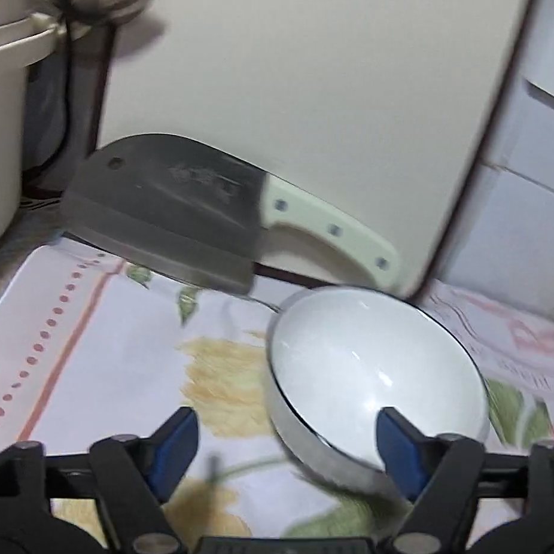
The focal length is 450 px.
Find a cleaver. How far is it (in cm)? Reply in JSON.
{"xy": [172, 218], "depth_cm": 29.6}
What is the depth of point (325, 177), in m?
0.30
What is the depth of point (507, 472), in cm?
8.5
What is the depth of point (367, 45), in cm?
25.0
